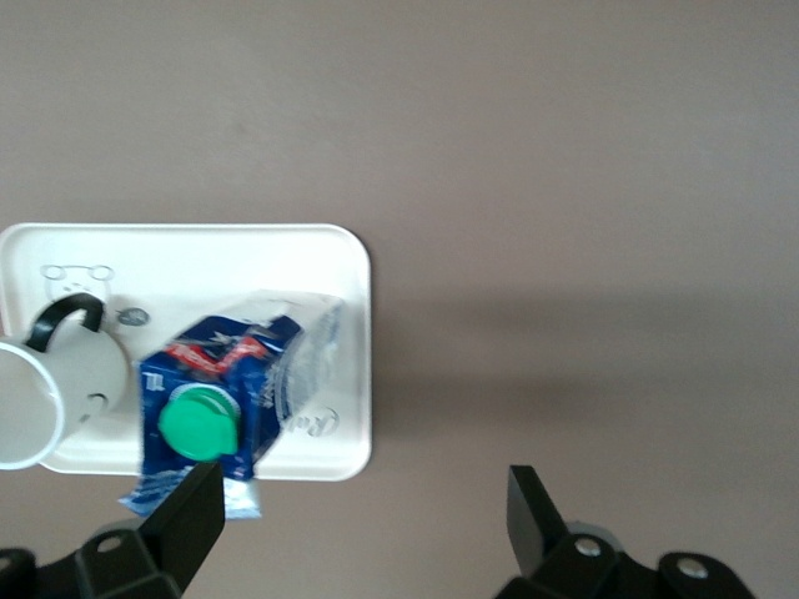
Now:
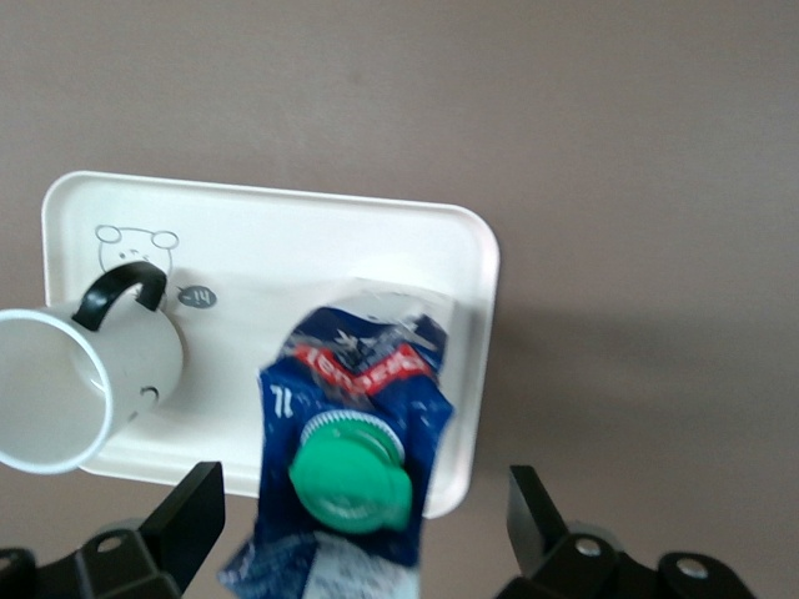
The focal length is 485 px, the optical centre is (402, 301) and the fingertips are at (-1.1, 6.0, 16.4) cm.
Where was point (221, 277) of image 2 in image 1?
[152, 299]
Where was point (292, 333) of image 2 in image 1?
[177, 337]
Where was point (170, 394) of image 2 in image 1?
[119, 399]
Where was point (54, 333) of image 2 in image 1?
[13, 357]
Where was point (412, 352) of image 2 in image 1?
[254, 341]
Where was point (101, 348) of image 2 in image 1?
[51, 366]
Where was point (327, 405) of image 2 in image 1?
[184, 381]
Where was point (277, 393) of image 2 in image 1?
[150, 376]
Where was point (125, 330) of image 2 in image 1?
[71, 349]
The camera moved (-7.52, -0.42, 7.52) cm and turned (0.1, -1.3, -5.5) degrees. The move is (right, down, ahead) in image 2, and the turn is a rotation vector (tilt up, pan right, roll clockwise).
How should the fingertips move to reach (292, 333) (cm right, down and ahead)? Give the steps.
In image 1: (177, 337)
Lens distortion: small
With the camera's turn undone = (177, 337) rotated by (-0.1, 1.3, 5.5) degrees = (188, 316)
Disparity in x = 188 - 292 = -104 px
Pixels from centre = 188 - 402 = -214 px
Depth = (focal length × move right - pixels from centre × move ahead) / disparity = (485 × (-7.52) - (-214) × 7.52) / (-104) = (-3647.2 - (-1609.28)) / (-104) = -2037.92 / (-104) = 19.6 cm
Right of the camera = (x - centre x) × depth / focal length = (292 - 402) × 19.6 / 485 = -4.4 cm
Down from the camera = (y - centre y) × depth / focal length = (333 - 301) × 19.6 / 485 = 1.3 cm
Offset = (right, down, depth) - fingertips = (-4.4, 1.3, 19.6) - (-1.1, 6.0, 16.4) = (-3.3, -4.7, 3.2) cm
Between the fingers? no
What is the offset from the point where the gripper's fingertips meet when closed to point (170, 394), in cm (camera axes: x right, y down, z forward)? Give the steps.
In image 1: (119, 399)
Lens distortion: small
With the camera's turn undone = (119, 399) rotated by (-0.1, 1.3, 5.5) degrees = (125, 372)
Disparity in x = 125 - 170 = -45 px
Pixels from centre = 125 - 402 = -277 px
Depth = (focal length × move right - pixels from centre × move ahead) / disparity = (485 × (-7.52) - (-277) × 7.52) / (-45) = (-3647.2 - (-2083.04)) / (-45) = -1564.16 / (-45) = 34.8 cm
Right of the camera ≈ -16.9 cm
Down from the camera ≈ 6.8 cm
Offset = (right, down, depth) - fingertips = (-16.9, 6.8, 34.8) - (-1.1, 6.0, 16.4) = (-15.8, 0.8, 18.4) cm
Between the fingers? no
